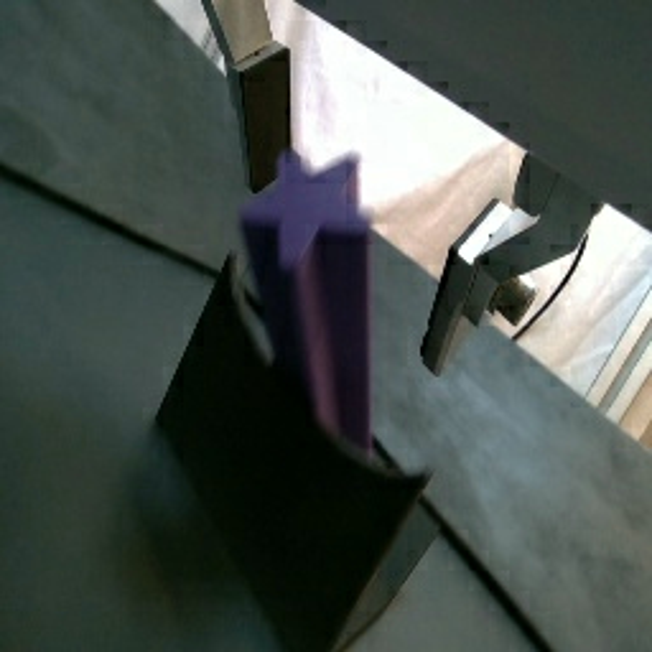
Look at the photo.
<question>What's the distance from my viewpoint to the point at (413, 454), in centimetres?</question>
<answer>37.2</answer>
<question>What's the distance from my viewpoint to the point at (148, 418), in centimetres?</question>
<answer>20.0</answer>
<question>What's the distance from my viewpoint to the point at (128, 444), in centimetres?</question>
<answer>17.6</answer>
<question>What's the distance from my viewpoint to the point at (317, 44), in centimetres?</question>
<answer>77.5</answer>
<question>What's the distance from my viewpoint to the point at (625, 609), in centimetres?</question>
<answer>30.5</answer>
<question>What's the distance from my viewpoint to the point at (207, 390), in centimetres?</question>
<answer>18.9</answer>
